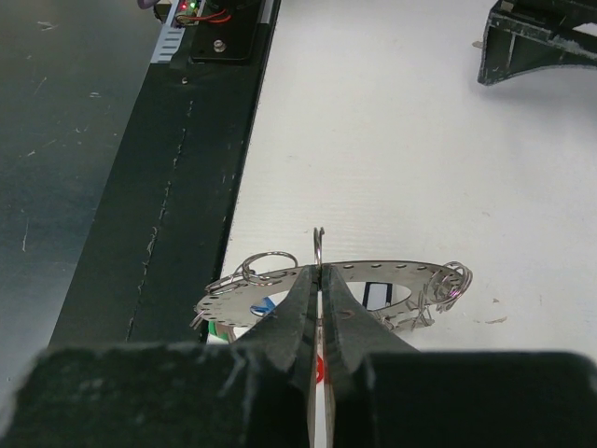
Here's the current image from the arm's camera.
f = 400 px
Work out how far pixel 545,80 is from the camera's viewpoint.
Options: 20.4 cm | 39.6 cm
39.6 cm
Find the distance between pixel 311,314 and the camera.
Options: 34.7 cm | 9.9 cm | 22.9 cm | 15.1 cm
9.9 cm
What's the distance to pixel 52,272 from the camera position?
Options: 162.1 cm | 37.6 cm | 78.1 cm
37.6 cm
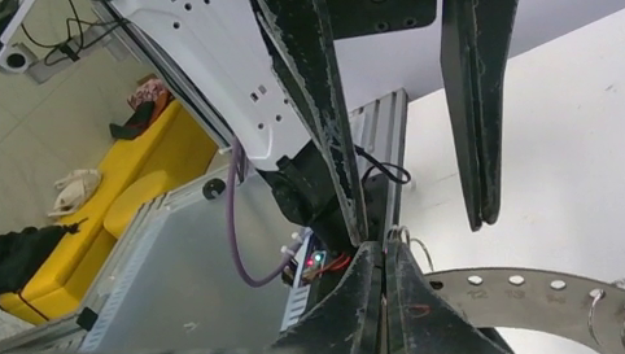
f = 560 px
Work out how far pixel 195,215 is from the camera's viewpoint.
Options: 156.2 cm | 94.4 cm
94.4 cm
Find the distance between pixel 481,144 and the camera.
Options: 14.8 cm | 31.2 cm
14.8 cm
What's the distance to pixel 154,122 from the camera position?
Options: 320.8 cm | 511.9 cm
320.8 cm
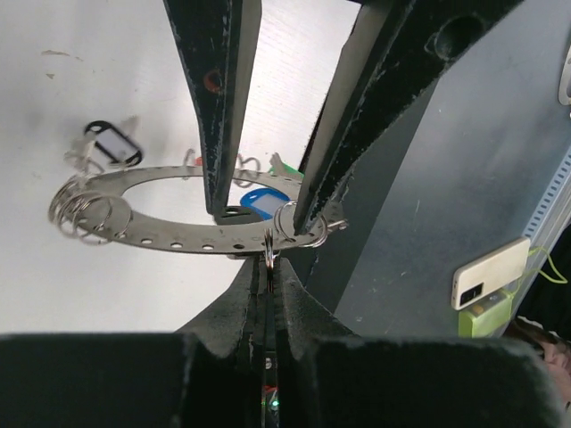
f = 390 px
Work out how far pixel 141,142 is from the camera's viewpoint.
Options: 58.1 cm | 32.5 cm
32.5 cm
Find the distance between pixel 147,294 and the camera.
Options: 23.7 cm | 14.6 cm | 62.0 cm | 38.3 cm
38.3 cm
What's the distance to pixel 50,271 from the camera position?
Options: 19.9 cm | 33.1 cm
33.1 cm
